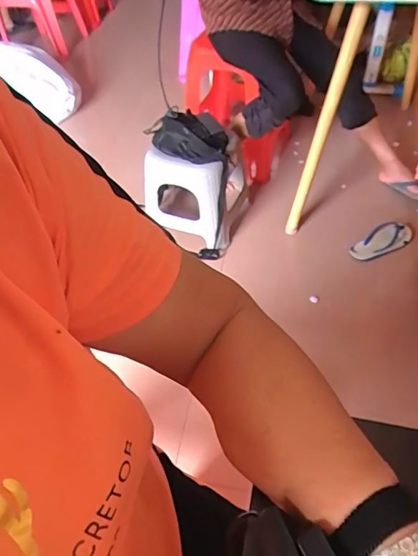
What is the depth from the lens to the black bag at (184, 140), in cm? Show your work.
Edge pixels: (150, 133), (228, 139)
True span across the view ≈ 23.0 cm
Span in pixels = √((228 − 150)² + (139 − 133)²) = 78 px
Focal length ≈ 450 px
Depth = focal length × true span / span in pixels = 450 × 23.0 / 78 = 132.7 cm
